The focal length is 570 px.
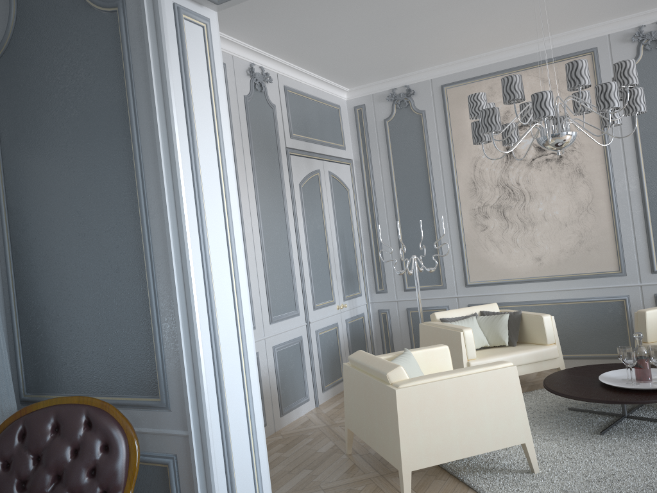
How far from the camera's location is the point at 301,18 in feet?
12.2

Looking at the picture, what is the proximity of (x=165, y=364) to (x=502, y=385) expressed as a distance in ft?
5.49

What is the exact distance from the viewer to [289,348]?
13.9ft

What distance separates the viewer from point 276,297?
417 cm

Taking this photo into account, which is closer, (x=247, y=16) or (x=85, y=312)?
(x=85, y=312)

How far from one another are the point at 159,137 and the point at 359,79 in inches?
142

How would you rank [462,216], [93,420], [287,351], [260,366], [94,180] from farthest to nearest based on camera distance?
[462,216] → [287,351] → [260,366] → [94,180] → [93,420]

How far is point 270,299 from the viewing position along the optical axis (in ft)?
13.4

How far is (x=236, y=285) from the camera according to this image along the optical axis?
2104 mm

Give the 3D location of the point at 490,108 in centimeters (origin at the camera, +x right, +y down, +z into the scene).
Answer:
(94, -74, 329)

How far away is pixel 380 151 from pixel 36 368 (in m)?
3.84

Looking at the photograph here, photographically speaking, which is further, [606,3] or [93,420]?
[606,3]

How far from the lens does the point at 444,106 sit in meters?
5.16

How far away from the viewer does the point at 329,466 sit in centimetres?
323

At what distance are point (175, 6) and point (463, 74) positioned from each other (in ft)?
11.8

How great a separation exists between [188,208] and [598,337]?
3908mm

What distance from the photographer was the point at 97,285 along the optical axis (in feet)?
6.89

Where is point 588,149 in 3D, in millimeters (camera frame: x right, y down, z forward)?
(2113, -709, 4620)

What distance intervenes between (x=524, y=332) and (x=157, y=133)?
3.44 m

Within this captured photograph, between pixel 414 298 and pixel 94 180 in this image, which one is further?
pixel 414 298

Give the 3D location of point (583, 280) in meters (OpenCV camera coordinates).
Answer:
(2.09, 0.36, 4.67)

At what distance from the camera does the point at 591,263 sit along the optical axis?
183 inches

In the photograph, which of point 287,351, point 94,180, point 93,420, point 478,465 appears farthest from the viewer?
point 287,351
